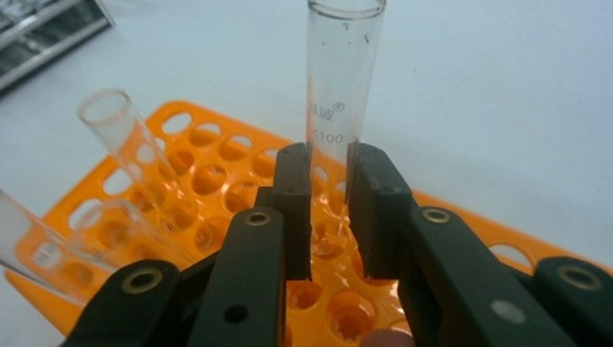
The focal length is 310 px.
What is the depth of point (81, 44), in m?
0.33
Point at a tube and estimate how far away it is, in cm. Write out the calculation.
Pixel: (107, 112)
Endpoints: (126, 171), (158, 146)
Apparent span = √((158 - 126)² + (171 - 146)²) = 41 px
Actual span ≈ 1.4 cm
Distance = focal length × actual span / apparent span = 310 × 1.4 / 41 = 10.6 cm
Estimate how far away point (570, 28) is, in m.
0.26
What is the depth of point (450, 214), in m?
0.08
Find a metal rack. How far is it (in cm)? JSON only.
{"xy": [45, 25], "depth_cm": 30.0}
